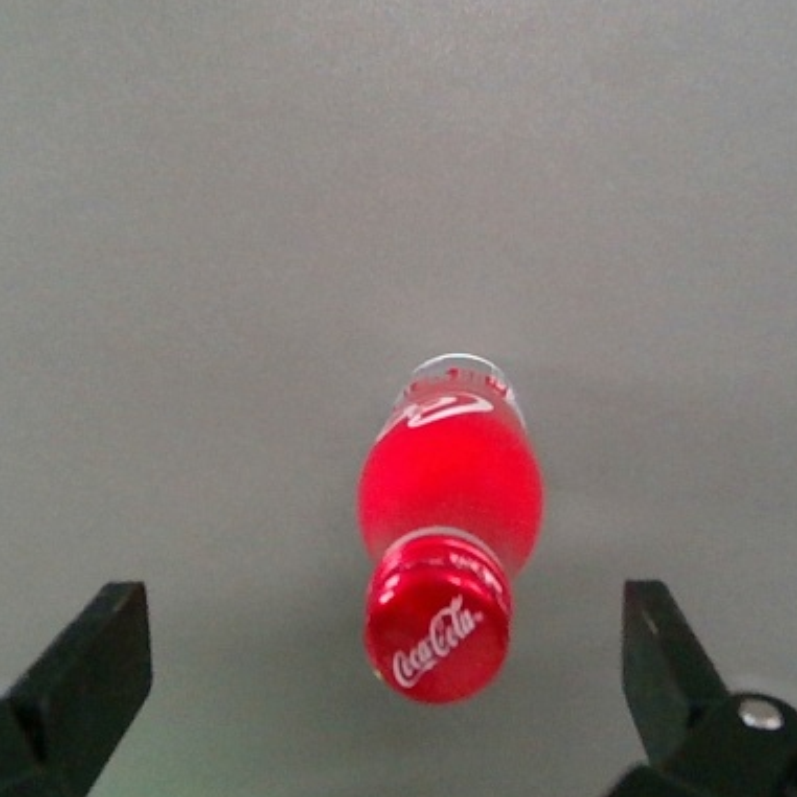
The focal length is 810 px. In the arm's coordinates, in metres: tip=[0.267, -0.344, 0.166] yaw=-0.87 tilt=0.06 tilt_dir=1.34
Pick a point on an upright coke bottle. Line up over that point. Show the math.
Upright coke bottle: pixel (450, 549)
Spot straight below the gripper: (377, 595)
Error right in the image ~ 0.014 m
Error up in the image ~ 0.010 m
Image right, in the arm's axes = (cos(yaw), sin(yaw)) = (cos(-0.87), sin(-0.87)) = (0.645, -0.764)
Image up, in the arm's axes = (-sin(yaw), cos(yaw)) = (0.764, 0.645)
Move = error right * image right + error up * image up = 0.014 * (0.645, -0.764) + 0.010 * (0.764, 0.645) = (0.017, -0.004) m
Goal = tip + move = (0.267, -0.344) + (0.017, -0.004) = (0.284, -0.348) m
Distance to move = sqrt(0.017**2 + (-0.004)**2) = 0.017 m
Lined up to begin with (within 0.02 m)? 0.017 < 0.02, so yes
